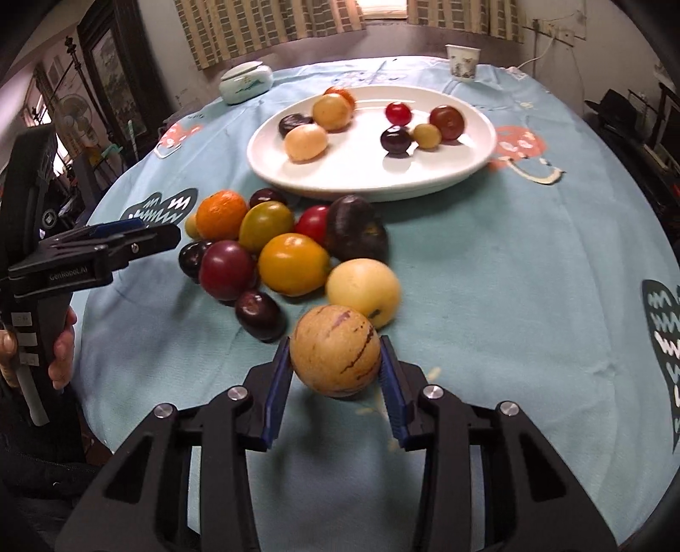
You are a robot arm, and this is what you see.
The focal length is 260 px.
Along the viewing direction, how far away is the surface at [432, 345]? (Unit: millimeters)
133 mm

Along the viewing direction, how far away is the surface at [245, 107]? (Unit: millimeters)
446 mm

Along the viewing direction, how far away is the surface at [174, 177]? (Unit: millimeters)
317 mm

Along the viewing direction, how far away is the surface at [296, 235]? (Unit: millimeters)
153 mm

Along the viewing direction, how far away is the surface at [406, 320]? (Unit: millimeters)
144 mm

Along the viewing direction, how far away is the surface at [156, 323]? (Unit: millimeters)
172 mm

